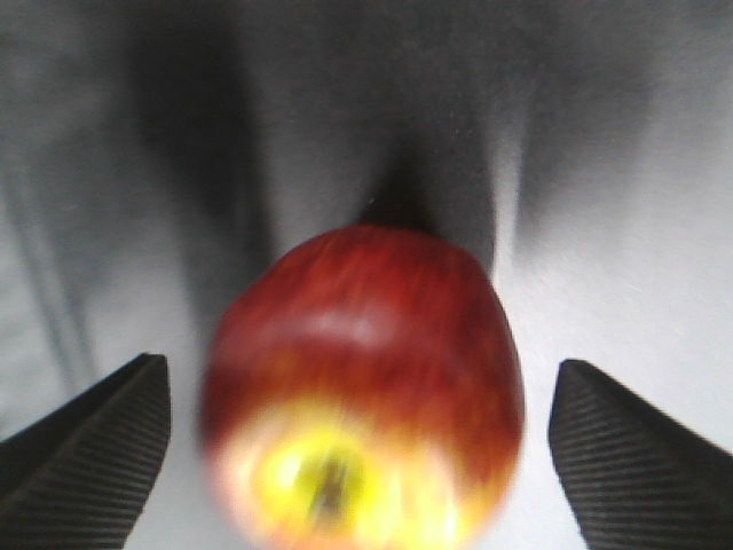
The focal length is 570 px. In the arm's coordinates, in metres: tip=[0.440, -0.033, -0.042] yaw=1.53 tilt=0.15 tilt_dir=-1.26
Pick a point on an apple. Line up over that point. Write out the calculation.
Apple: at (364, 391)
Where the gripper would land: (374, 393)
Offset right in the image ≈ 0.000 m
Offset up in the image ≈ 0.014 m
Image right, in the arm's axes = (cos(yaw), sin(yaw)) = (cos(1.53), sin(1.53)) = (0.041, 0.999)
Image up, in the arm's axes = (-sin(yaw), cos(yaw)) = (-0.999, 0.041)
Move = offset right · image right + offset up · image up = 0.000 · (0.041, 0.999) + 0.014 · (-0.999, 0.041) = (-0.014, 0.001) m
New position = tip + move = (0.440, -0.033) + (-0.014, 0.001) = (0.426, -0.032) m
Length of the move = √((-0.014)² + 0.001²) = 0.014 m
Lined up before moving (within 0.02 m)? 0.014 < 0.02, so yes
